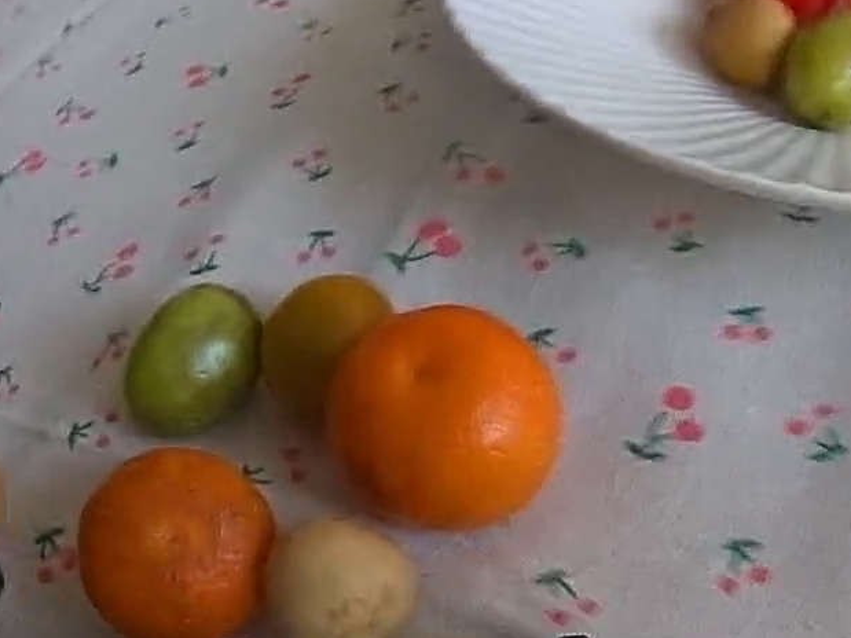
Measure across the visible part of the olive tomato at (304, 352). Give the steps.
Real size ≈ 3.0 cm
Edge pixels: (274, 398), (355, 275)
Size in the image = √((355 - 274)² + (398 - 275)²) = 147 px
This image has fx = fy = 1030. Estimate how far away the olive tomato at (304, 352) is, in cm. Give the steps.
Distance = focal length · real size / size in the image = 1030 · 3.0 / 147 = 21.0 cm
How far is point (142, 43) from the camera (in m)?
0.344
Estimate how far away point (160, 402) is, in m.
0.206
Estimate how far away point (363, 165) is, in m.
0.266
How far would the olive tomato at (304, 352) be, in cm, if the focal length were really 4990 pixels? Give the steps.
Distance = focal length · real size / size in the image = 4990 · 3.0 / 147 = 101.8 cm
